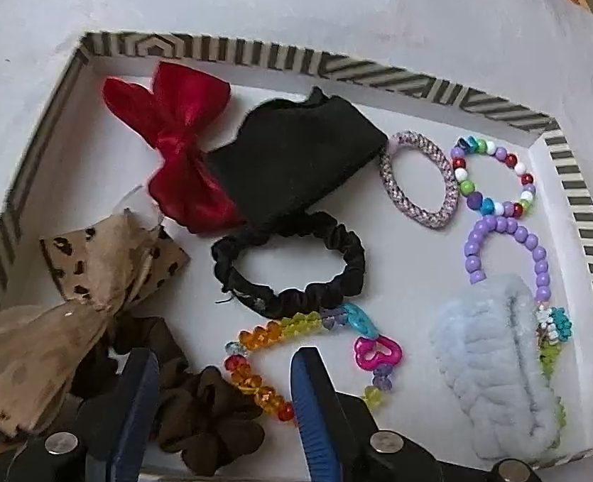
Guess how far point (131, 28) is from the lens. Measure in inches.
About 10.1 in

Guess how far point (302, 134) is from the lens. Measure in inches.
About 7.9 in

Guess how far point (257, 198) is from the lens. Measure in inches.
About 7.5 in

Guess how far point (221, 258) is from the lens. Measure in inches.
About 7.5 in

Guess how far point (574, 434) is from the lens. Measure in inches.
About 8.0 in

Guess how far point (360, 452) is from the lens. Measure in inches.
About 3.1 in

